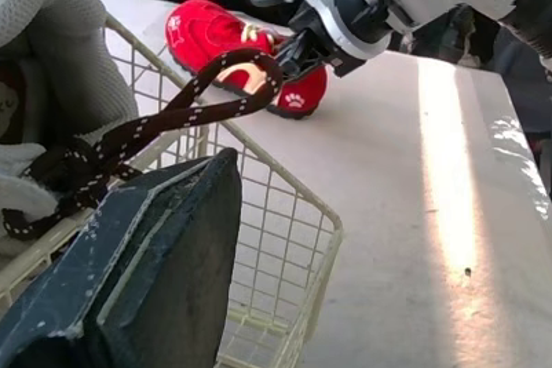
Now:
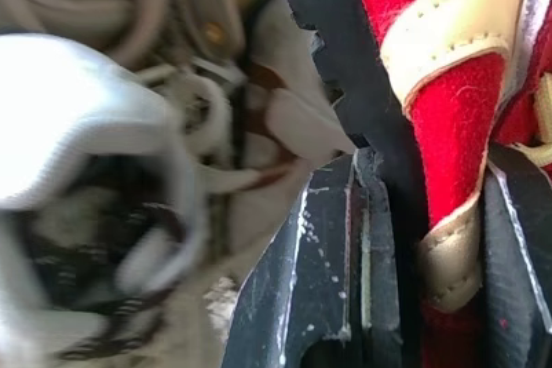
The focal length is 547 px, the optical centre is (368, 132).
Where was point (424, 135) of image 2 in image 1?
moved
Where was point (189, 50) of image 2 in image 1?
out of view
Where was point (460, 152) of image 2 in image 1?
moved
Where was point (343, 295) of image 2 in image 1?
on the gripper
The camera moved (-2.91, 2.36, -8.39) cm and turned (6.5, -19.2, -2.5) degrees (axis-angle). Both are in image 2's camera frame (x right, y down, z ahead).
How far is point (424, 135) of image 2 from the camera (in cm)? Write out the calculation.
Match in image 1: it moved, so can't triangulate
Depth ≈ 7.4 cm
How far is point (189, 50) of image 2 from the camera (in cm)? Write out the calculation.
Match in image 1: out of view, so can't triangulate
Depth ≈ 22.3 cm
